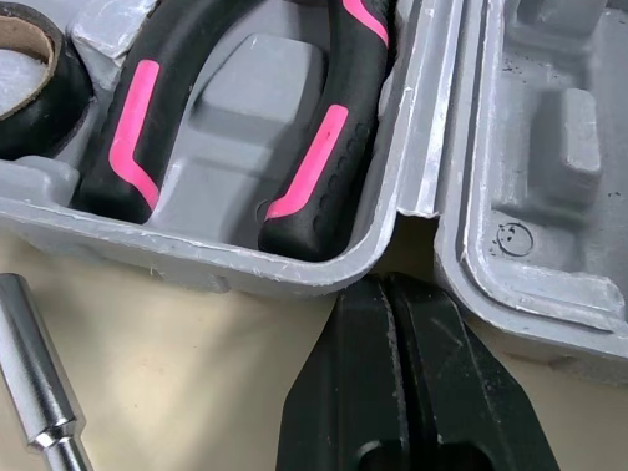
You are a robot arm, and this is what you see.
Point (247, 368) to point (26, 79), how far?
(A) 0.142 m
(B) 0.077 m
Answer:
(B) 0.077 m
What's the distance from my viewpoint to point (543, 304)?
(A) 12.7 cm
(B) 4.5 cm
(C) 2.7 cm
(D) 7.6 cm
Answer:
(D) 7.6 cm
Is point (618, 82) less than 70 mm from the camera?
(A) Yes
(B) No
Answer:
(B) No
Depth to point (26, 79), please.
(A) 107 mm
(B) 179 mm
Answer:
(A) 107 mm
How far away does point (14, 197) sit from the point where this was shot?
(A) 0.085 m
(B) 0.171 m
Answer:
(A) 0.085 m
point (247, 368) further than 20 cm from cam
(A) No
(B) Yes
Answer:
(A) No
